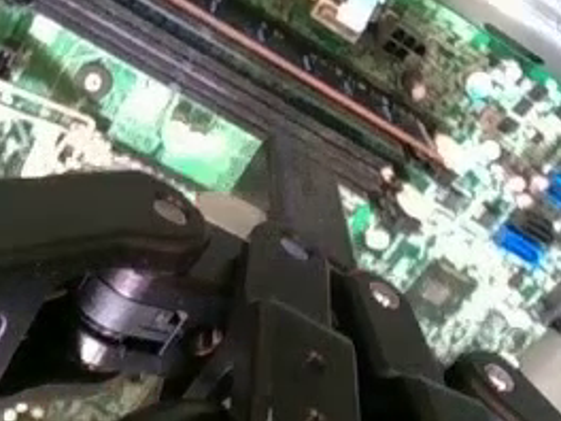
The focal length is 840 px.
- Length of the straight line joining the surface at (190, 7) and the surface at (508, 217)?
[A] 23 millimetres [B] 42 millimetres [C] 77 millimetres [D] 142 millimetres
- [D] 142 millimetres
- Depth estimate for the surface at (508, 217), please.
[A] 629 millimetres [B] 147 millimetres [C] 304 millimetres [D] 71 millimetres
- [C] 304 millimetres
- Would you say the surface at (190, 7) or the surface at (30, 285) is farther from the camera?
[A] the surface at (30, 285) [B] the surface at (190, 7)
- [B] the surface at (190, 7)
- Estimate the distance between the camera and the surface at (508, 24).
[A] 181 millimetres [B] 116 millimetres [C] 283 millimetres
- [C] 283 millimetres
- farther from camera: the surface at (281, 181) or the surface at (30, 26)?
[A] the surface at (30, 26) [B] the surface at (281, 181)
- [A] the surface at (30, 26)
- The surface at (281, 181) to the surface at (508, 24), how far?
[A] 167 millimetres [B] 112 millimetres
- [A] 167 millimetres
